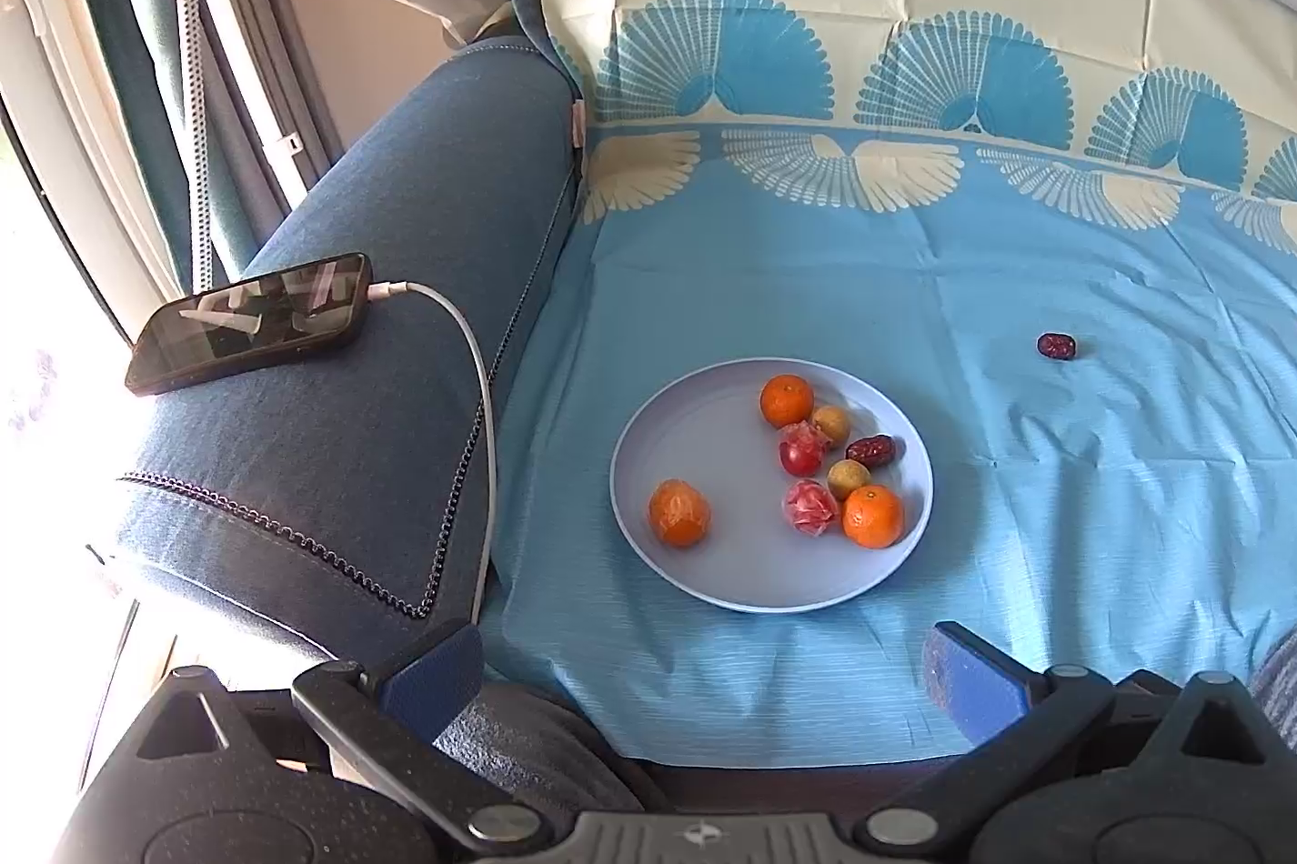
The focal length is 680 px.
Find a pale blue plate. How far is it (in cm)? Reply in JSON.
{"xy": [690, 566], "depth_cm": 39.6}
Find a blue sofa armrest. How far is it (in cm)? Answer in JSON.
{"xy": [382, 364], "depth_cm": 33.9}
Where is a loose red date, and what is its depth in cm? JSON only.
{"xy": [1057, 346], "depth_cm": 49.4}
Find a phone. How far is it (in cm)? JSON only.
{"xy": [249, 319], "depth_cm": 31.7}
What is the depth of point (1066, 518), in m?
0.400
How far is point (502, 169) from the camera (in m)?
0.513
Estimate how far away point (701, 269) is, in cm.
59.1
